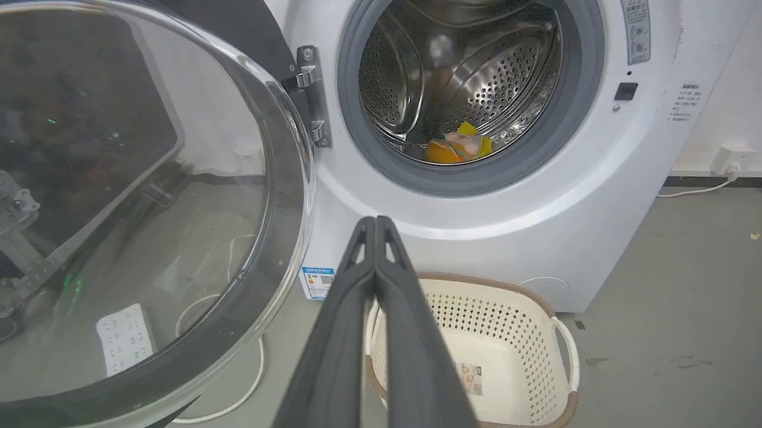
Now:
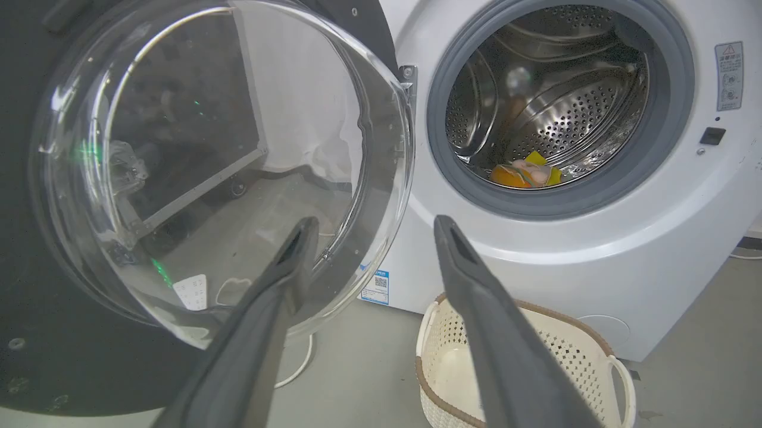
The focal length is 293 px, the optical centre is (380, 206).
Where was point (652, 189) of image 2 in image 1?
[574, 151]
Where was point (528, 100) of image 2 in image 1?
[454, 68]
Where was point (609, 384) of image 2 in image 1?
[555, 345]
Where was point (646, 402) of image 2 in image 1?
[592, 350]
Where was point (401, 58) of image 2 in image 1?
[297, 38]
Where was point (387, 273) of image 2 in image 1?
[331, 270]
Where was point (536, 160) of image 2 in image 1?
[467, 131]
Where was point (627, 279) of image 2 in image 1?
[561, 240]
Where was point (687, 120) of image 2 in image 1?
[601, 77]
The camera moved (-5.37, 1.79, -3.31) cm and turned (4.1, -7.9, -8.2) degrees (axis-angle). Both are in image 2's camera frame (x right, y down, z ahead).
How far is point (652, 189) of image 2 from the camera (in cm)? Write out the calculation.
Same point in image 1: (574, 151)
Lens distortion: too large to triangulate
Depth ≈ 40.6 cm
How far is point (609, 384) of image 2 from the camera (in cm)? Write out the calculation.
Same point in image 1: (555, 345)
Lens distortion: too large to triangulate
Depth ≈ 42.4 cm
